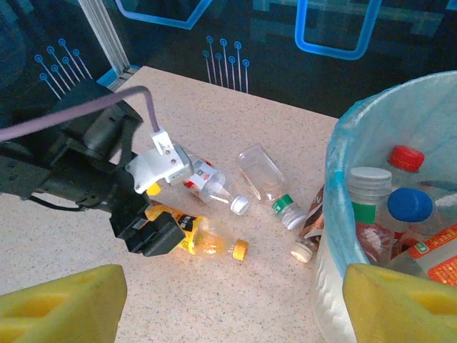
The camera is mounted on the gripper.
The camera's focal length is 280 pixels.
Prompt: If you scatter-plot the objects' pixel coordinates on matplotlib's default y-up axes without inverting them, which of the white cap at <240, 205> or the blue liner is plotted lower?
Response: The blue liner

Prompt: Suppose someone at the camera is told the white cap at <240, 205> is leftward of the blue liner. Were they told the truth?
Response: Yes

Prompt: Turning the picture a quarter turn clockwise, is the white cap at <240, 205> then above or below the blue liner?
Response: Above

Prompt: If the gripper shifted slightly left, as seen from its camera, would its distance to the blue cap at <410, 205> become larger or smaller?
Response: Larger

Prompt: In pixel coordinates with the origin at the top-left and y increasing downward, which has the larger y value: the blue liner or the white cap at <240, 205>?
Response: The white cap

Prompt: If only the right half of the picture were kept, would the blue cap at <410, 205> be cropped out?
Response: No

